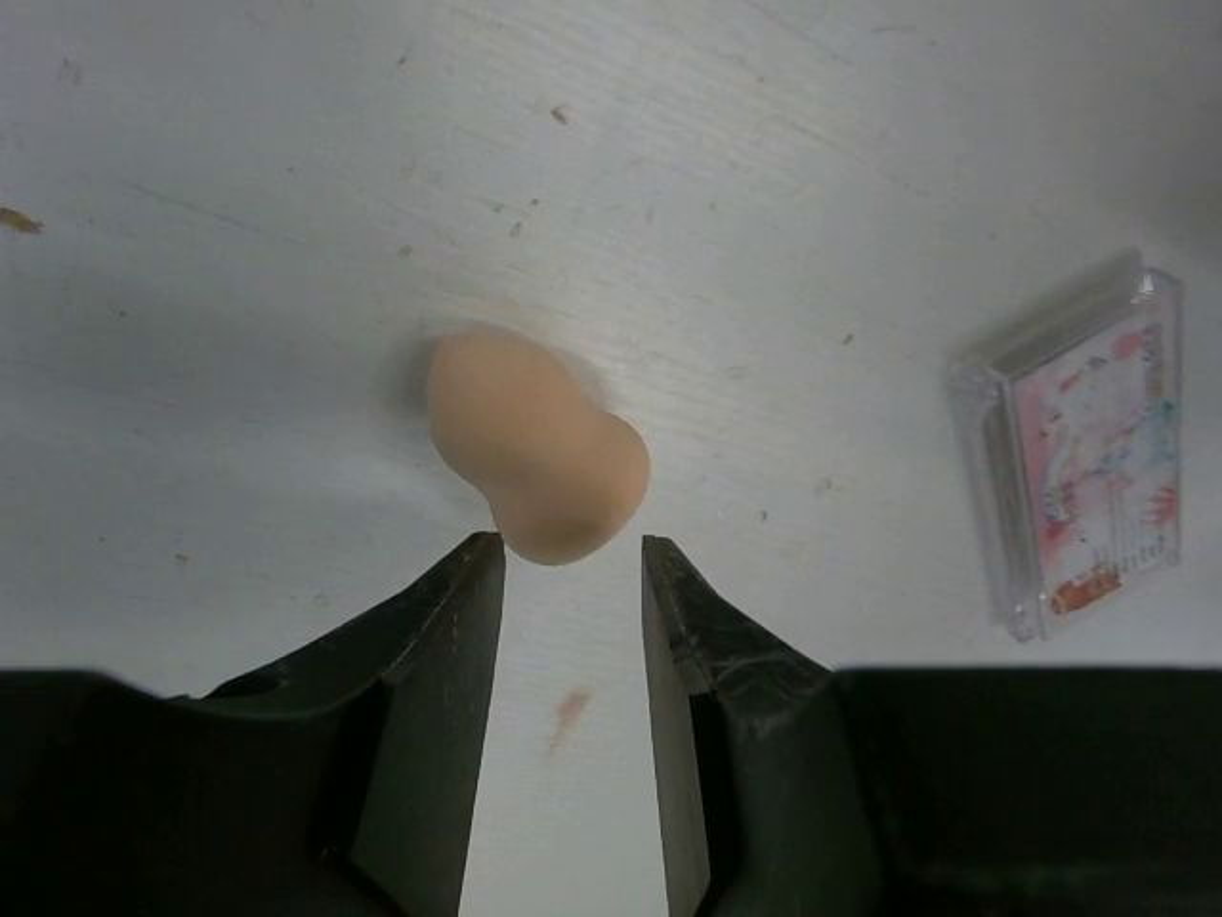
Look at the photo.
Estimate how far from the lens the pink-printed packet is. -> 8.2 in.
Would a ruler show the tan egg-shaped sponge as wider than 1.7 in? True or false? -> False.
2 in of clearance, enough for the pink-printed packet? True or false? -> False.
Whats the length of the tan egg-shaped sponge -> 2.2 in.
